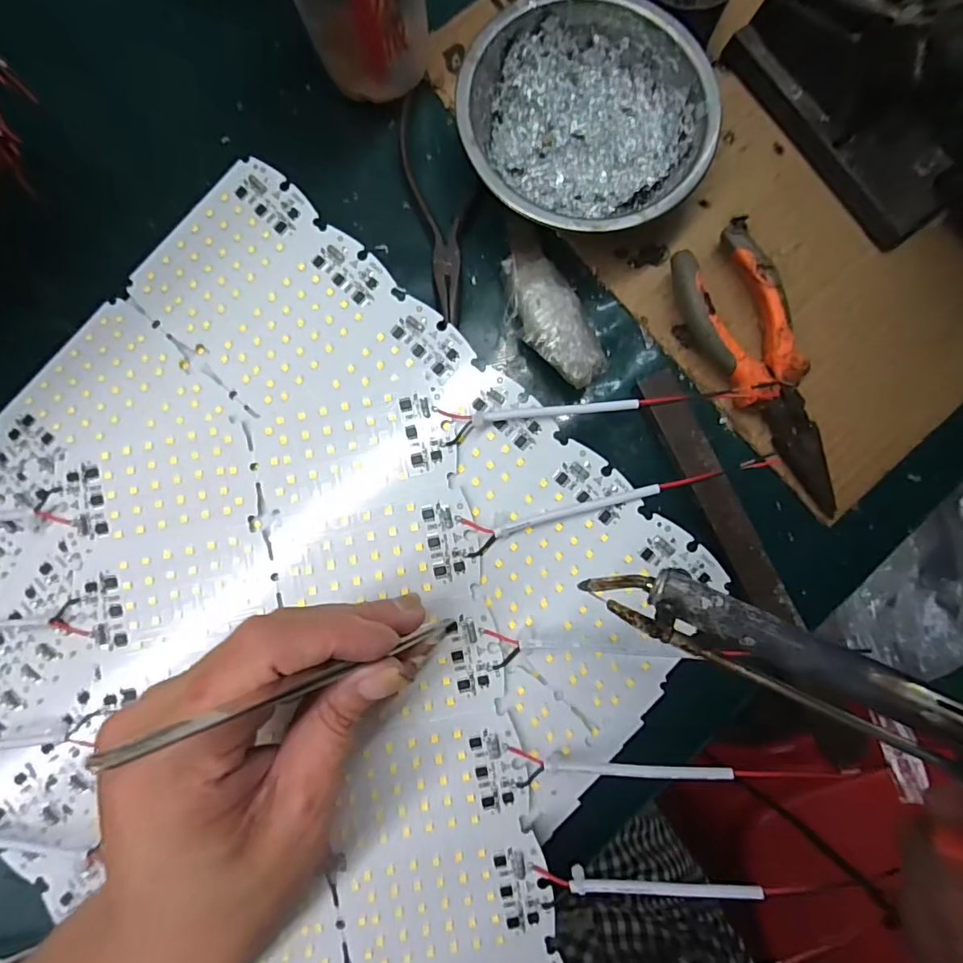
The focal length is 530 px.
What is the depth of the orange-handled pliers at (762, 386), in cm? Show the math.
Edge pixels: (691, 251), (822, 512)
Actual size parallel to the image plane ~ 15.4 cm
Apparent size = sqrt((822 - 691)**2 + (512 - 251)**2) = 292 px
Depth = focal length * actual size / apparent size = 530 * 15.4 / 292 = 28.0 cm
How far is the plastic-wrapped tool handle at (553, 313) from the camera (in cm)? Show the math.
Edge pixels: (518, 252), (582, 389)
Actual size parallel to the image plane ~ 8.0 cm
Apparent size = sqrt((582 - 518)**2 + (389 - 252)**2) = 151 px
Depth = focal length * actual size / apparent size = 530 * 8.0 / 151 = 28.1 cm
